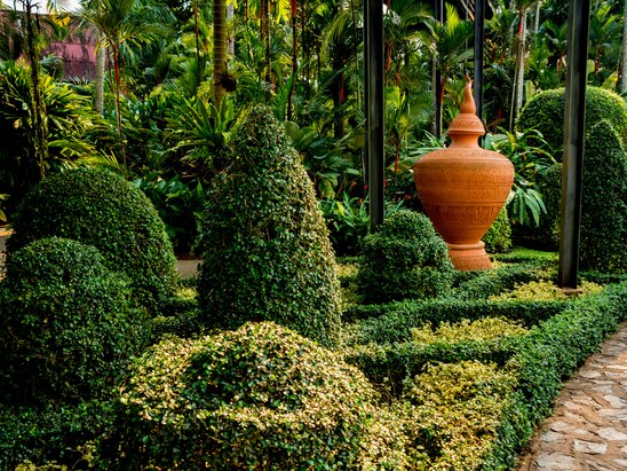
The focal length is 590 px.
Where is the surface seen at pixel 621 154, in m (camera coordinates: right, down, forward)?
(3.32, -0.87, 6.26)

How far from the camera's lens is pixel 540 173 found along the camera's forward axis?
31.8 ft

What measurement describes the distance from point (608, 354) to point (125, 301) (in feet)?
11.4

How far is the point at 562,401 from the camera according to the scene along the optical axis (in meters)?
3.51

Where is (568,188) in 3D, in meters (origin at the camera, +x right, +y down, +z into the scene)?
(2.40, -0.44, 5.50)

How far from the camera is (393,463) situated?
2169 millimetres

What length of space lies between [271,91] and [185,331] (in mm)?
7266

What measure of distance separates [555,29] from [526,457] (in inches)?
1132

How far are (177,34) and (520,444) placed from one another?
25.7m

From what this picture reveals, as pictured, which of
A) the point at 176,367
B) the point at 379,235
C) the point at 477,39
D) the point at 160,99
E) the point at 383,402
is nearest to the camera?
the point at 176,367

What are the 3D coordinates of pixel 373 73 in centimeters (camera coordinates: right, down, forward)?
(60, -161, 587)

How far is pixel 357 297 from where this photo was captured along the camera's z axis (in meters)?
5.55

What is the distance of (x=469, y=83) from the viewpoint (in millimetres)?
7202

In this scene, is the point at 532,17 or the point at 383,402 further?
the point at 532,17

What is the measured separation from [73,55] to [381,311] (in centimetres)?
2517

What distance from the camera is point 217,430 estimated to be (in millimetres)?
1927

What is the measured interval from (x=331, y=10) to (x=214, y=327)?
31.1ft

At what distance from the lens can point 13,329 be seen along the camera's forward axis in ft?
9.51

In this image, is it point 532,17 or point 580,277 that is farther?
point 532,17

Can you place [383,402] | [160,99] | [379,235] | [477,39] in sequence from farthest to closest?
[160,99]
[477,39]
[379,235]
[383,402]

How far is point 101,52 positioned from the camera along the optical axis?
13596 millimetres

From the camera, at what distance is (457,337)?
4384 mm

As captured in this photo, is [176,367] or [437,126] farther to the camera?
[437,126]
